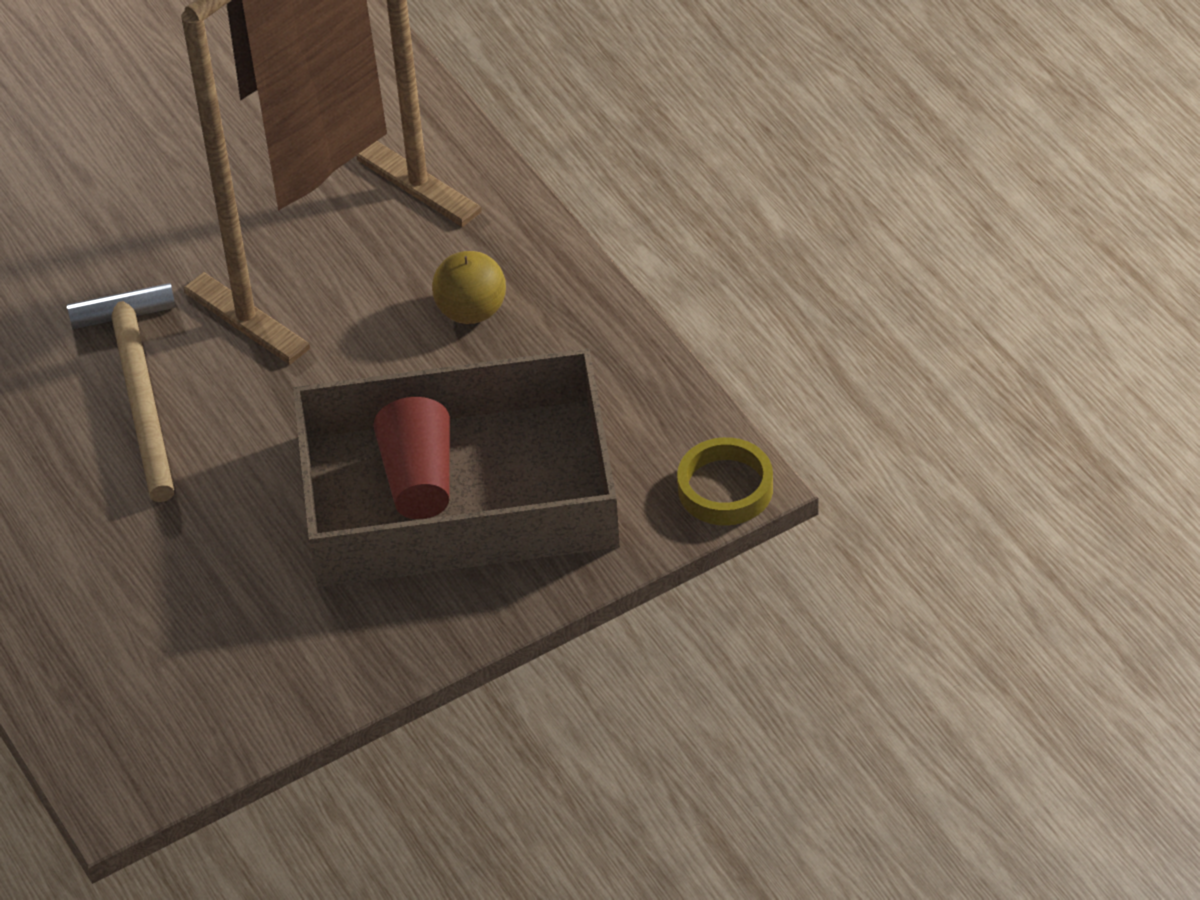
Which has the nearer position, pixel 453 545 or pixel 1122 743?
pixel 453 545

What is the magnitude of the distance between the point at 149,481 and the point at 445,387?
311mm

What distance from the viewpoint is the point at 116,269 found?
375.4 centimetres

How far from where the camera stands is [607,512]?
3430 mm

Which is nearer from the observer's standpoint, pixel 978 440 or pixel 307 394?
pixel 307 394

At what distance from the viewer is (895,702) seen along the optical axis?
4145 millimetres

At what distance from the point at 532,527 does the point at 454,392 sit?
0.663 feet

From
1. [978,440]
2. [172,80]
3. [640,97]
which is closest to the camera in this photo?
[172,80]

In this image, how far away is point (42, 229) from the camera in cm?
379.8

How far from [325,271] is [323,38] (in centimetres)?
31.1

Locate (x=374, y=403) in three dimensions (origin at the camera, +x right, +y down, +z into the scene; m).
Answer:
(-0.228, -0.047, 3.556)

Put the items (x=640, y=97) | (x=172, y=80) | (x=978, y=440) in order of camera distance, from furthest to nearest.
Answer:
(x=640, y=97) → (x=978, y=440) → (x=172, y=80)

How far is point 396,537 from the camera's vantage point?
11.206 ft

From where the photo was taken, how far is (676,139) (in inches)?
188.15

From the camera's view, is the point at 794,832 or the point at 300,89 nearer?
the point at 300,89

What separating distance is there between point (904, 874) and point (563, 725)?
1.466ft

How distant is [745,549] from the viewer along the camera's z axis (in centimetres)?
349.5

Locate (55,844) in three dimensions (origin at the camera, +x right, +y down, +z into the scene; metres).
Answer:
(-0.629, 0.456, 4.068)

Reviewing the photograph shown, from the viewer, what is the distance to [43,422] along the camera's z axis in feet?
11.863

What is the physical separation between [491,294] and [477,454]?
18.4 centimetres

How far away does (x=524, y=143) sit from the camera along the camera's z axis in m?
4.788

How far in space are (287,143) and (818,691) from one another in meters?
1.021

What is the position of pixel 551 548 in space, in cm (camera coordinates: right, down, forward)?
(-4.8, 9.7, 346.0)
